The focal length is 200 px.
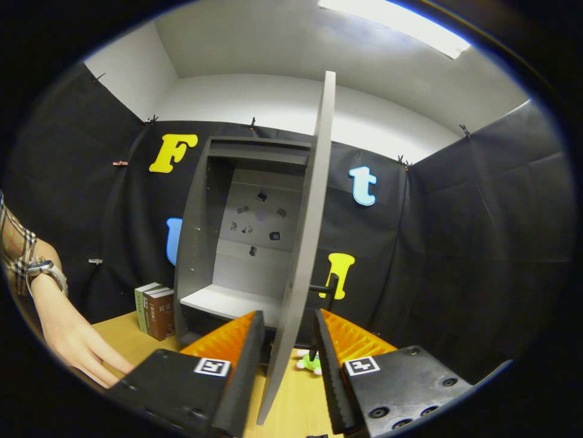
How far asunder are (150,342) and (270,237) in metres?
0.79

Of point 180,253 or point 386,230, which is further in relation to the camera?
point 386,230

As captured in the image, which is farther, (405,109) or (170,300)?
(405,109)

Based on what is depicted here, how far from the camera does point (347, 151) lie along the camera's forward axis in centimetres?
116.4

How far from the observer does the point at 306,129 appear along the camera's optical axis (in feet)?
3.86

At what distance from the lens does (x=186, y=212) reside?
21.51 inches

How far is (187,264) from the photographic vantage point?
1.925ft

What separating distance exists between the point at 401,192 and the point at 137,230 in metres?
1.67

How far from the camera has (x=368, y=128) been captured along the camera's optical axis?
1.28m

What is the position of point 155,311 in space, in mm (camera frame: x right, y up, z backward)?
(-542, -413, -568)

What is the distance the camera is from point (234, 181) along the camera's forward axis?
87.6cm

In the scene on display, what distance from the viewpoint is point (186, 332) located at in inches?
22.29

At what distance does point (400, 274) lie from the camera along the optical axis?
1.04 metres

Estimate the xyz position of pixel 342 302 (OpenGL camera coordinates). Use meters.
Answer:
(0.311, -0.574, -1.075)

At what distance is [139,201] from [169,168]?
28.9 centimetres

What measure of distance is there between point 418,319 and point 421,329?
0.234 feet

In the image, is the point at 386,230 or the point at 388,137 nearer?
the point at 386,230

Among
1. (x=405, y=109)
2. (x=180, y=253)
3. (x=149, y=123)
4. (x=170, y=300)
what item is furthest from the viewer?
(x=405, y=109)

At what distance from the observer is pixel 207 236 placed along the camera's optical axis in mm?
731

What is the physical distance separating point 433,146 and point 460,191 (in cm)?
104.4

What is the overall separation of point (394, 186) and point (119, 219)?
69.26 inches

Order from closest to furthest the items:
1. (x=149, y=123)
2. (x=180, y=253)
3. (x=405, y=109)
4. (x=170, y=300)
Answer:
(x=180, y=253)
(x=170, y=300)
(x=149, y=123)
(x=405, y=109)

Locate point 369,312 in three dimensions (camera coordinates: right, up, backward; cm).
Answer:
(50.6, -68.8, -108.0)
